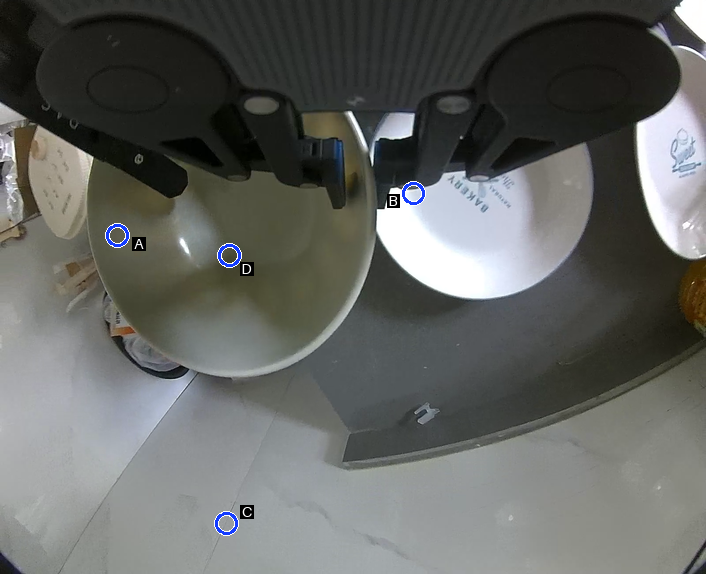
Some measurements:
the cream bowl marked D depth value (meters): 0.193
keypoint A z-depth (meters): 0.146
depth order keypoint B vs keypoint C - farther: keypoint C
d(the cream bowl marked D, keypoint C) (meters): 0.367
